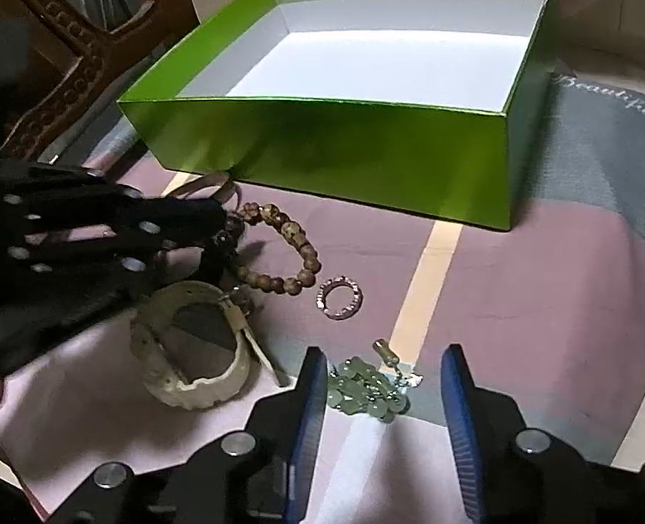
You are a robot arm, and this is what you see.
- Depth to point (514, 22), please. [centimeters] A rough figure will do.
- ~28 centimeters
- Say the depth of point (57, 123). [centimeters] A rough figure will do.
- ~31 centimeters
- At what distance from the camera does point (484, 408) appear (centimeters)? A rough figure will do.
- ~9 centimeters
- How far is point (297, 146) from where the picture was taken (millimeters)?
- ~229 millimeters
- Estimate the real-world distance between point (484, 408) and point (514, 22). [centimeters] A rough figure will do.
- ~31 centimeters
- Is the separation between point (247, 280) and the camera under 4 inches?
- no
